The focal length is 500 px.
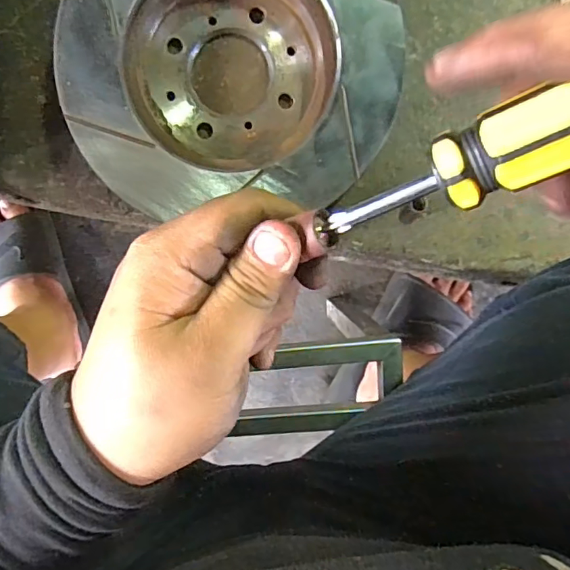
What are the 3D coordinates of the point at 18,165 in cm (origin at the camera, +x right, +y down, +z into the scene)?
(-22.4, -10.1, 39.1)

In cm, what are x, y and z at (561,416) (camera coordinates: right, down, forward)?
(15.3, 7.3, 30.5)

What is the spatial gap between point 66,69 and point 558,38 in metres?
0.34

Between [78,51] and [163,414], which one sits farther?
[78,51]

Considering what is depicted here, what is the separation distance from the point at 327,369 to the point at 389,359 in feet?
0.77

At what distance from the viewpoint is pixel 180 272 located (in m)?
0.15

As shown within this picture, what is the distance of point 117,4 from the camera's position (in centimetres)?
34.0

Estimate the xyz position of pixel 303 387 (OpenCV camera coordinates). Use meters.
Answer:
(0.022, 0.139, 0.704)

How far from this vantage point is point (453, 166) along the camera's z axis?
13.1cm

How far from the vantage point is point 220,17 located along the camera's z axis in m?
0.39

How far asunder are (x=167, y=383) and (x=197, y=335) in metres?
0.02

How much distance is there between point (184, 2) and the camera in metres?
0.38

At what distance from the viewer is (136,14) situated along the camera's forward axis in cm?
34.5

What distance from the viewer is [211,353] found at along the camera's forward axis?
15.0 cm

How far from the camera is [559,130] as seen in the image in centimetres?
12.0

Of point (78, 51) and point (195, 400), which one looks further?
point (78, 51)

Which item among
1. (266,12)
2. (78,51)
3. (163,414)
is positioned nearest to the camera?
(163,414)

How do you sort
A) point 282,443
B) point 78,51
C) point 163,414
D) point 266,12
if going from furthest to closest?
point 282,443
point 266,12
point 78,51
point 163,414

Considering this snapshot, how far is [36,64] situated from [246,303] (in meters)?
0.35

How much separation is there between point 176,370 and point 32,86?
350mm

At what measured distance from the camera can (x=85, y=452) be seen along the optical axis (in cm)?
15.4

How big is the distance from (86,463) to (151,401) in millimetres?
31

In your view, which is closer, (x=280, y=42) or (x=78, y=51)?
(x=78, y=51)
